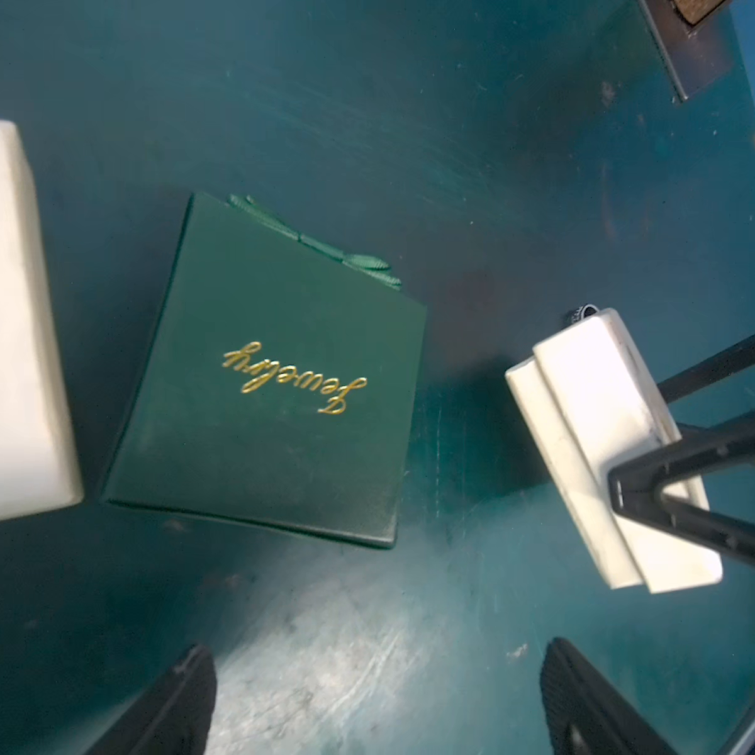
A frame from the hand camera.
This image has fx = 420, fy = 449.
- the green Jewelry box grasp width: 81 mm
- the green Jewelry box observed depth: 120 mm
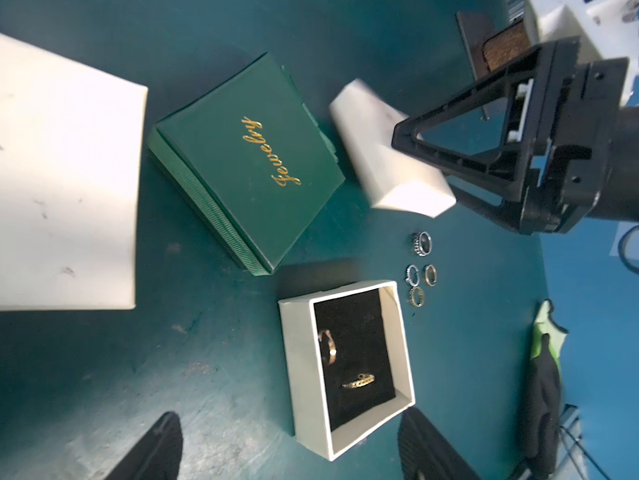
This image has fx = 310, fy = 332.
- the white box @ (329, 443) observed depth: 169 mm
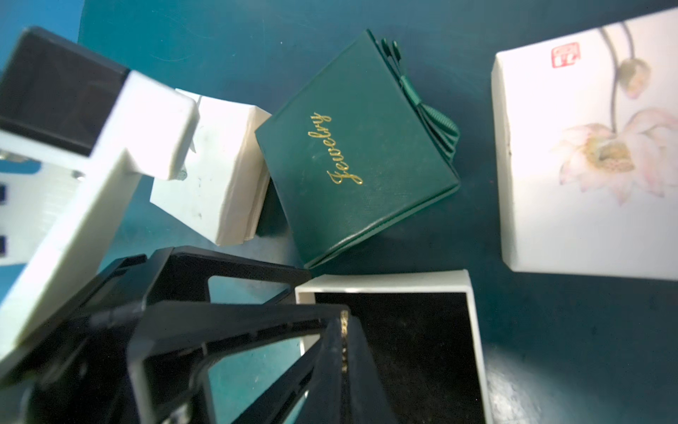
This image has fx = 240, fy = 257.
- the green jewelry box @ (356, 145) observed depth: 117 mm
